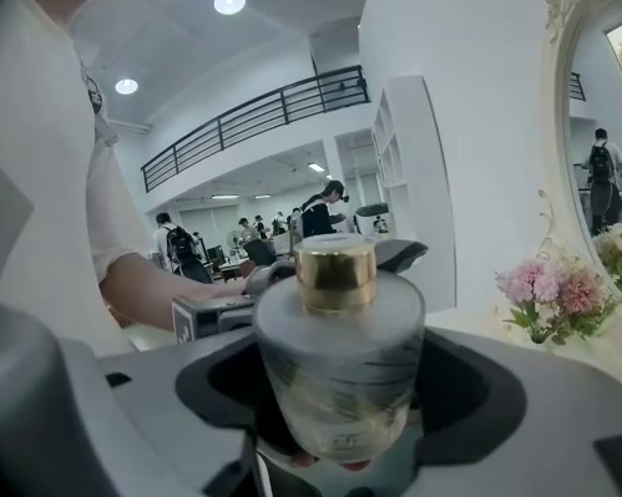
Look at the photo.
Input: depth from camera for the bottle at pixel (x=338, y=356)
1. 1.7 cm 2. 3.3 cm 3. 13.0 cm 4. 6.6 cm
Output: 4
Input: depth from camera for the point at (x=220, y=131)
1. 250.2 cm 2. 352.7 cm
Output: 2
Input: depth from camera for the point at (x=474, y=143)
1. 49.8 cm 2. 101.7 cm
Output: 1
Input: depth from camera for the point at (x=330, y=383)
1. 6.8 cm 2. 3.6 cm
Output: 1
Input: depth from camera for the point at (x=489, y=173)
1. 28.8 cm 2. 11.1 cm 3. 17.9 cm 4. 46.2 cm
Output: 4
